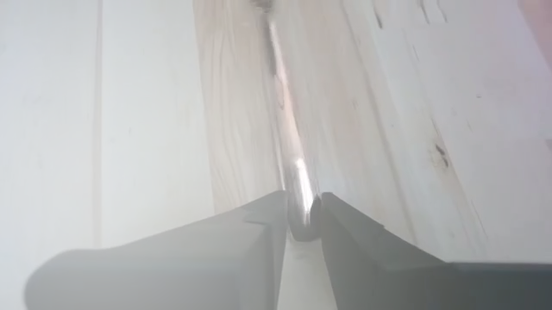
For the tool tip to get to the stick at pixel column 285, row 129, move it 0.7 centimetres left, 2.8 centimetres up and 0.5 centimetres forward.
